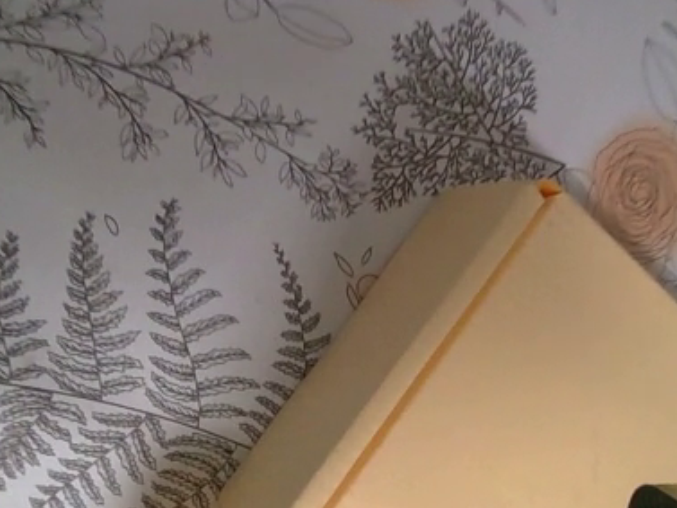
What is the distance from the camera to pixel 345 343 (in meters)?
0.177

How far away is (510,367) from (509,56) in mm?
89

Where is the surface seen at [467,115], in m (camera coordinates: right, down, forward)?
(0.034, -0.037, 0.193)

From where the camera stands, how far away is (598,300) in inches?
6.39

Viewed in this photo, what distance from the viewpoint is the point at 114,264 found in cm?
16.2

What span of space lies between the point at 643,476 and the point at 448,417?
0.055 m

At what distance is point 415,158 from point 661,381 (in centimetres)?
8.0

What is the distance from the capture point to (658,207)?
0.218m

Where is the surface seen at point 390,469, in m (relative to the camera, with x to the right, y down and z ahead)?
(0.011, 0.044, 0.145)

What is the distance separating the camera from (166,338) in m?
0.168

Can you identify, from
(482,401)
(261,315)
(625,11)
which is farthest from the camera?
(625,11)

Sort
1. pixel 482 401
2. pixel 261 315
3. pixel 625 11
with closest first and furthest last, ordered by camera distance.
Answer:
pixel 482 401
pixel 261 315
pixel 625 11

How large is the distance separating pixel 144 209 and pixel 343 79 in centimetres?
6.0

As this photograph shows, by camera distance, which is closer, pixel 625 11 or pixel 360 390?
pixel 360 390

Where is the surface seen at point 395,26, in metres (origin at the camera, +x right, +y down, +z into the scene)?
(0.015, -0.059, 0.184)

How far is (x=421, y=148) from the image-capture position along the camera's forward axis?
0.621ft

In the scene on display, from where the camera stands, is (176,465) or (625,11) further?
(625,11)

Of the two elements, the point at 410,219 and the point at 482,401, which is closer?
the point at 482,401

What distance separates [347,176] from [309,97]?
22 millimetres

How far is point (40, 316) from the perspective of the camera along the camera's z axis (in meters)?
0.157

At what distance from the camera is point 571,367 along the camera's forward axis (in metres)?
0.160

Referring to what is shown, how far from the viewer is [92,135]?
0.159m

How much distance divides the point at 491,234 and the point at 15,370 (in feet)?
0.369
